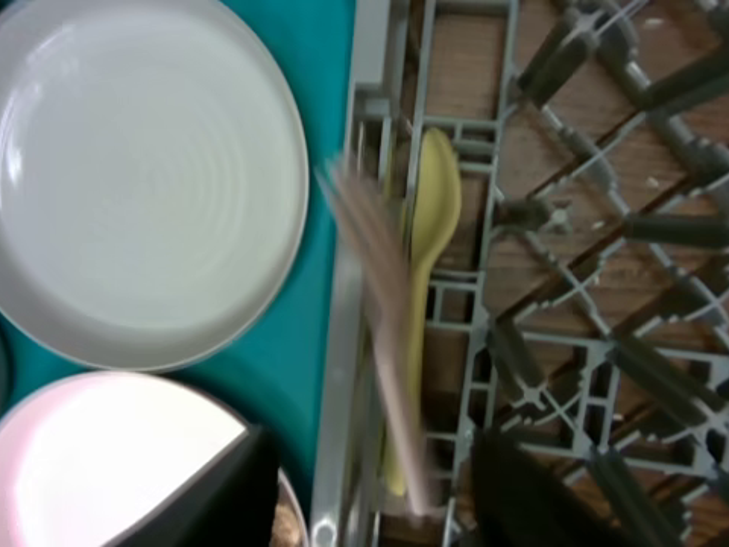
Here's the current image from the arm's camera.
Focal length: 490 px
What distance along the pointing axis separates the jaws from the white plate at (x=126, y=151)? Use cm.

17.6 cm

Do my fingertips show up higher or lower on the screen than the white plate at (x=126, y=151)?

Lower

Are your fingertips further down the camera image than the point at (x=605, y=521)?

No

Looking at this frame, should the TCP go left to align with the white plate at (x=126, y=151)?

Yes

